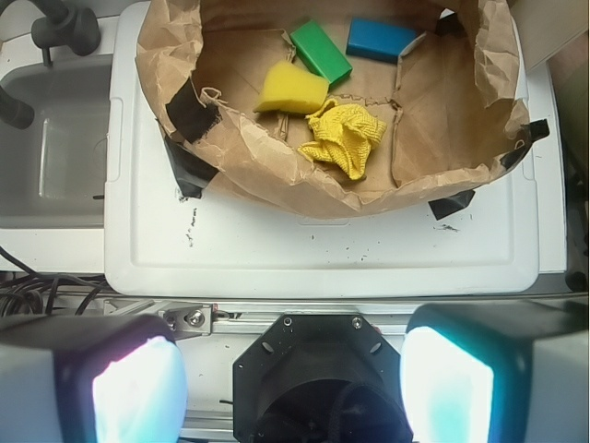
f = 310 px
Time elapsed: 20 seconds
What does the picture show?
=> A camera view from a robot or gripper looking down at an open brown paper bag with colourful items inside, next to a grey sink.
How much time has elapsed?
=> 20 seconds
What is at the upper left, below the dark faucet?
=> A grey sink.
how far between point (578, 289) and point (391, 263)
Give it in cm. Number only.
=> 20.1
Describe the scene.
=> An open brown paper bag, held with black tape, sits on a white plastic surface and contains a green block, a blue block, a yellow sponge-like item and a crumpled yellow cloth. A grey sink with a dark faucet is on the left. Parts of the robot or gripper, with two brightly glowing pale blue areas, are at the bottom.
